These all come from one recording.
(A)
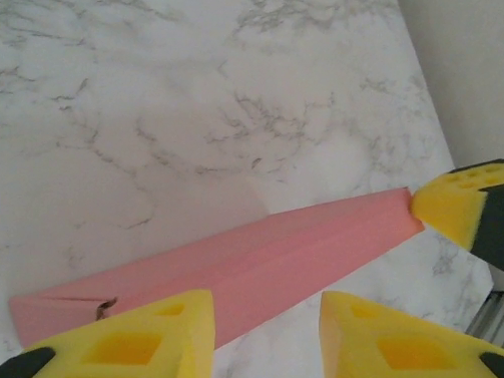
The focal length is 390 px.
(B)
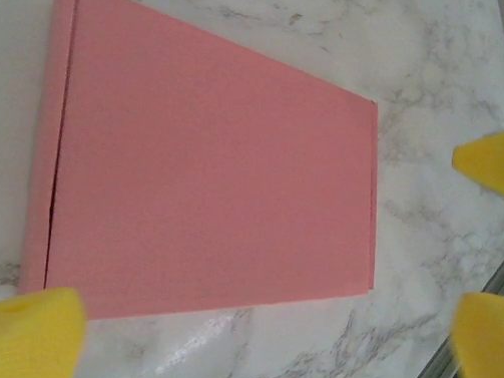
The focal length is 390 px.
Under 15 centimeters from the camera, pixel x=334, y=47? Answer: No.
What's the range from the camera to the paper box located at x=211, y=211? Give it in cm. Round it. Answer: 18 centimeters.
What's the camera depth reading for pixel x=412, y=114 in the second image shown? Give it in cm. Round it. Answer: 36 centimeters.
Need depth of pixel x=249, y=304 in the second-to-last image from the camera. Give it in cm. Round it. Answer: 15 centimeters.
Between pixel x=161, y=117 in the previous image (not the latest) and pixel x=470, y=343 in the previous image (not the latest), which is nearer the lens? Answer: Pixel x=470, y=343 in the previous image (not the latest).
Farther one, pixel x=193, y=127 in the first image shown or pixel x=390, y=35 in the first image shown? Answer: Pixel x=390, y=35 in the first image shown.
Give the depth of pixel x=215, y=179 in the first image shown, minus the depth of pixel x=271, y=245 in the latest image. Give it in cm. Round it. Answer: 11 centimeters.
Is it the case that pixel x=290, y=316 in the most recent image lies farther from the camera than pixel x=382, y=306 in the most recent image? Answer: No.
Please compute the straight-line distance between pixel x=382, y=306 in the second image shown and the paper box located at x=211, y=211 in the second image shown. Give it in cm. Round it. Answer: 19 centimeters.
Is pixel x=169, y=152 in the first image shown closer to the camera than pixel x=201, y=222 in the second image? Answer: No.
